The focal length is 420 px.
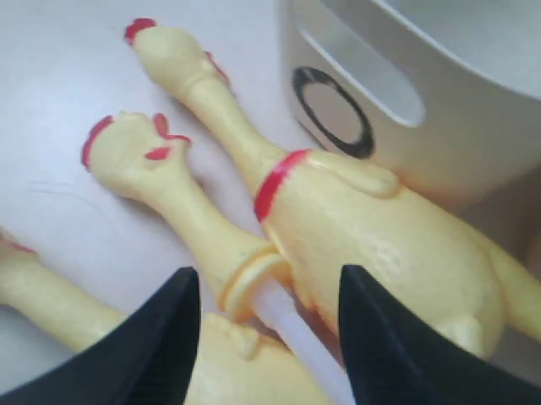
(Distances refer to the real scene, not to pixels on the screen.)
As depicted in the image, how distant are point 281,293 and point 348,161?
0.073 metres

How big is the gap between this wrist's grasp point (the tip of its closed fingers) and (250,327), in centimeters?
7.5

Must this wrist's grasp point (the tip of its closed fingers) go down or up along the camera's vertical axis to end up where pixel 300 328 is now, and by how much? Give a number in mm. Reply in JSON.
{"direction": "down", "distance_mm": 29}

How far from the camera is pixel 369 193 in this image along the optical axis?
0.635 ft

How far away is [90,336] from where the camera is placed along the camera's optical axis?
195 millimetres

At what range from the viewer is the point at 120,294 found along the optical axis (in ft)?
0.799

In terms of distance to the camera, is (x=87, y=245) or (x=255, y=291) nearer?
(x=255, y=291)

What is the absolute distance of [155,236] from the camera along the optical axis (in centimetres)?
25.8

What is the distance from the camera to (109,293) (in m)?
0.243

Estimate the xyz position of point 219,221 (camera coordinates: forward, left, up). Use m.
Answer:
(0.208, 0.025, -0.019)

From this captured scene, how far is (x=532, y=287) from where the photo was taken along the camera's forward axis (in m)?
0.197

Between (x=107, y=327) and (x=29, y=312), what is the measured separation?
0.041 meters

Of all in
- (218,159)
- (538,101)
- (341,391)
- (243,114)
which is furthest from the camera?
(218,159)

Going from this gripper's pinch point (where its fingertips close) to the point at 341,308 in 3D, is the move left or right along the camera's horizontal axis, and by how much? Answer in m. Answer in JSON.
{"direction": "right", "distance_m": 0.020}

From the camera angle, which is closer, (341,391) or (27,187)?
(341,391)

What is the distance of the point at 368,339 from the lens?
0.089 m

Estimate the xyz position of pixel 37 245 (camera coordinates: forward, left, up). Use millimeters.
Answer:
(254, 140, -37)

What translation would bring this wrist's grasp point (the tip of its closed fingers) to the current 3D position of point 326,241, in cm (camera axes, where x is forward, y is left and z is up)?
(7.2, -2.7, 0.5)

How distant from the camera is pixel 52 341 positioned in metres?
0.233

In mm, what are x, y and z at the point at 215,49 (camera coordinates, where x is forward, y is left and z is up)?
(316, 41, 102)

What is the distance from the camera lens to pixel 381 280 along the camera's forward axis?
17.5 cm

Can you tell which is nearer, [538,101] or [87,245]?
[538,101]

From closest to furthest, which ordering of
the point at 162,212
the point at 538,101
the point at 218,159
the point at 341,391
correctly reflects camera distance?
the point at 538,101 < the point at 341,391 < the point at 162,212 < the point at 218,159

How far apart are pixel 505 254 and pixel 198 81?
0.193 metres

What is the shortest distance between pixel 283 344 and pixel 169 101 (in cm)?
18.8

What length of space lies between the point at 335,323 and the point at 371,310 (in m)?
0.109

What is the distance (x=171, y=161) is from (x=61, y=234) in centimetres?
8.8
